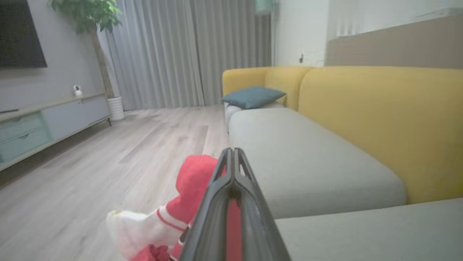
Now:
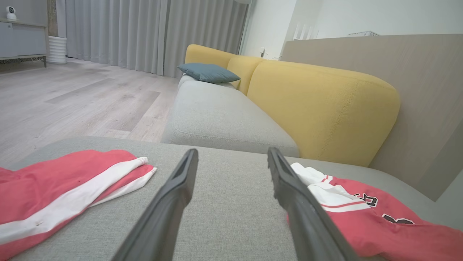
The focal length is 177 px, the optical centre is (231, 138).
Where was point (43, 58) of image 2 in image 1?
[107, 118]
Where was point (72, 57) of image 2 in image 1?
[128, 110]
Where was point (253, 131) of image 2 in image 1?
[341, 174]
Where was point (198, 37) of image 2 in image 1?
[229, 58]
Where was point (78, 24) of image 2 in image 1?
[127, 81]
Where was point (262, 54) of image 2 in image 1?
[300, 59]
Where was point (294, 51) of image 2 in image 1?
[344, 50]
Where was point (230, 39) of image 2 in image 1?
[259, 50]
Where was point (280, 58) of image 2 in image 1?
[326, 61]
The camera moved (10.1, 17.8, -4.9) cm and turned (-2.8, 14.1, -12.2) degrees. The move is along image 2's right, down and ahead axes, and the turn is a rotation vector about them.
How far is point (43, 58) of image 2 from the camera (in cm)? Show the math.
Match in image 1: (107, 118)
Lens distortion: too large to triangulate
Depth ≈ 212.1 cm
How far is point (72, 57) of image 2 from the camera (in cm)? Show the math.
Match in image 1: (128, 110)
Lens distortion: too large to triangulate
Depth ≈ 308.7 cm
